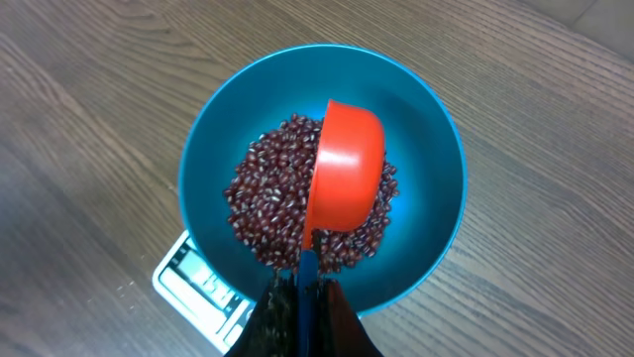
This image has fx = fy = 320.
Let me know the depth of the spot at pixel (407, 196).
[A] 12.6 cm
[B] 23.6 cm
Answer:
B
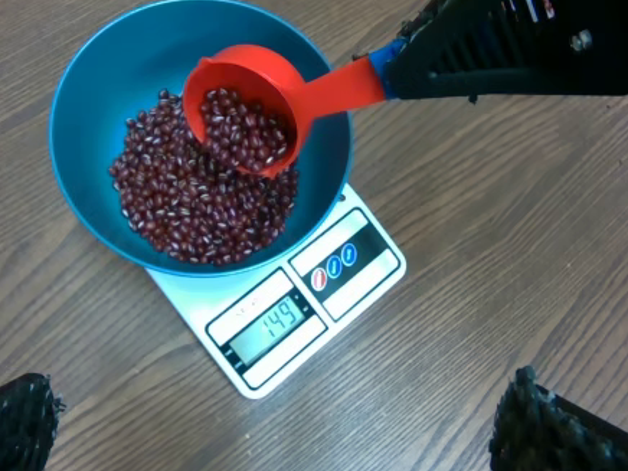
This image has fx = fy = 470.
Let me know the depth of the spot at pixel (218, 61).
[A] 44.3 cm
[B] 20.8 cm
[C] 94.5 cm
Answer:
B
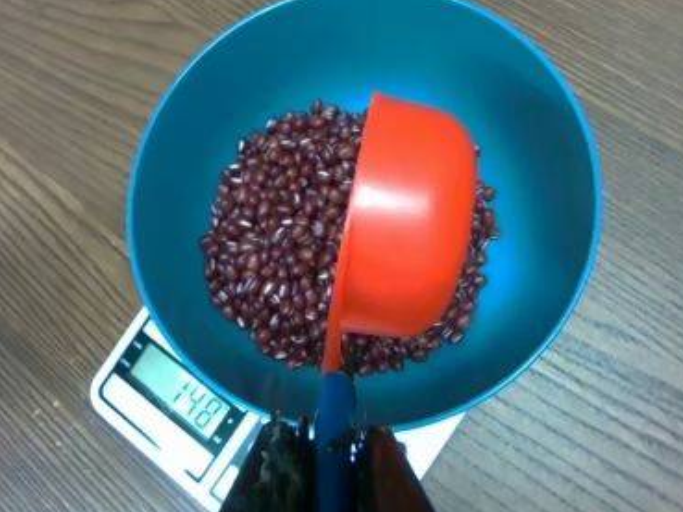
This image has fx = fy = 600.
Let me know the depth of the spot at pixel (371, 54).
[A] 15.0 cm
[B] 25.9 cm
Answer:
B
